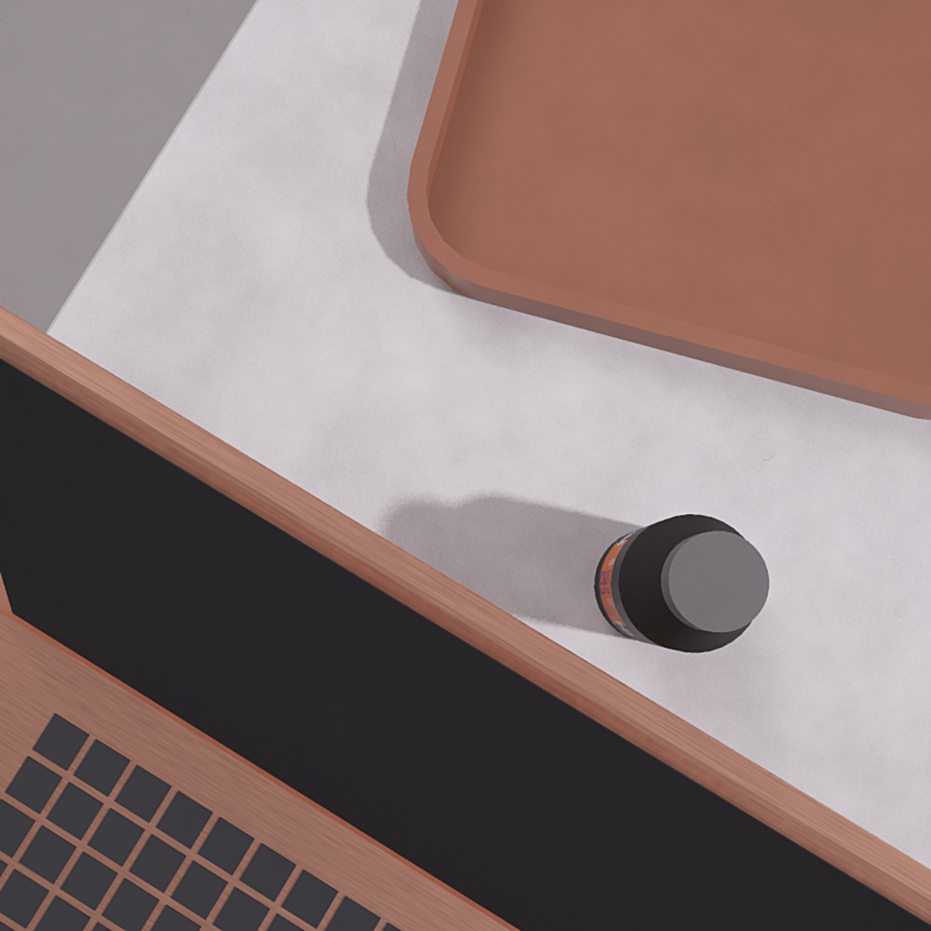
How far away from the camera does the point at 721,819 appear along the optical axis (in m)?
0.264

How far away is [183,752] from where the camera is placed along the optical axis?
17.16 inches

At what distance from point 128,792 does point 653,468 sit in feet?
0.800

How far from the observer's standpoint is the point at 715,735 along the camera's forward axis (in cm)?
44.9

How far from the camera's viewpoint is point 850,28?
0.481m

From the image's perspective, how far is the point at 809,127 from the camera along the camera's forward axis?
1.560ft

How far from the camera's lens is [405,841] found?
0.405 m

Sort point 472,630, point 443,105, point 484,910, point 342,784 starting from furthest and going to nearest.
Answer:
point 443,105
point 484,910
point 342,784
point 472,630

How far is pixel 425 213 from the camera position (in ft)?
1.474

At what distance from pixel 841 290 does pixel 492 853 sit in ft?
0.878

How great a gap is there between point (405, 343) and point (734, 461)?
14.4 centimetres

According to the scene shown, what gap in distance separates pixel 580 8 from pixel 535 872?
0.350m

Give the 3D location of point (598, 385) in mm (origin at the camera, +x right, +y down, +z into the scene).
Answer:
(55, -33, 465)

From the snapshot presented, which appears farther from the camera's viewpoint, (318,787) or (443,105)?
(443,105)

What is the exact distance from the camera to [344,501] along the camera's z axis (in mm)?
460

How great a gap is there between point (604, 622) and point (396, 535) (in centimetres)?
9.2

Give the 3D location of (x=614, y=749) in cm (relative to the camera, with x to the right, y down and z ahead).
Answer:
(3.5, 6.7, 26.4)

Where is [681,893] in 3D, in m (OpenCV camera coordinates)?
(0.060, 0.119, 0.312)

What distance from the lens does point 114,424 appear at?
0.265 m

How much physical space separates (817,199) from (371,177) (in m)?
0.189

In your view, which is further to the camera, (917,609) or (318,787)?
(917,609)

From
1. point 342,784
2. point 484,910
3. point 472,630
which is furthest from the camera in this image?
point 484,910
